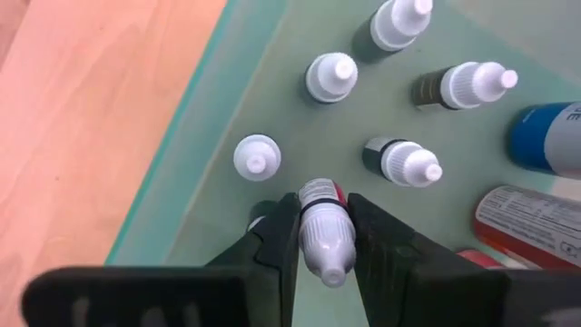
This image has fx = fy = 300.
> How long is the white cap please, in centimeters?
About 2.4 cm
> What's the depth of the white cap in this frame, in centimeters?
About 8.4 cm
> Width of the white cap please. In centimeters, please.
About 1.5 cm
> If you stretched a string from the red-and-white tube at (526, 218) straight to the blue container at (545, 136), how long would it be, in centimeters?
About 3.9 cm
